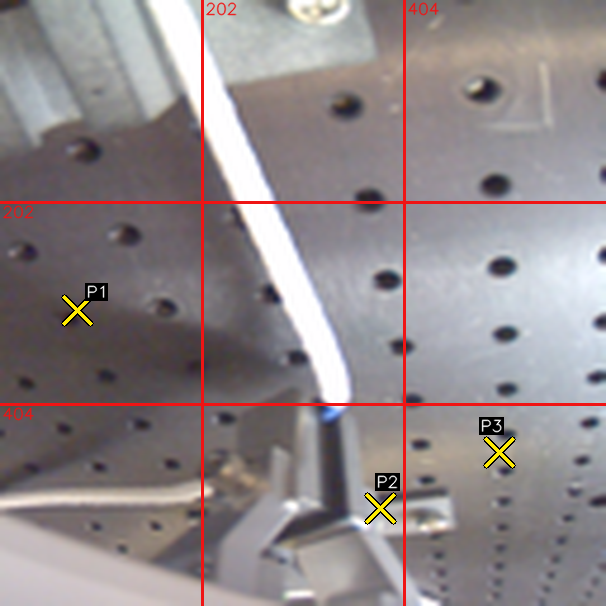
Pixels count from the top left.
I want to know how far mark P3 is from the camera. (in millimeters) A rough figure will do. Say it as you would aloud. one hundred eighty-five millimetres
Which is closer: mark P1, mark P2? mark P1
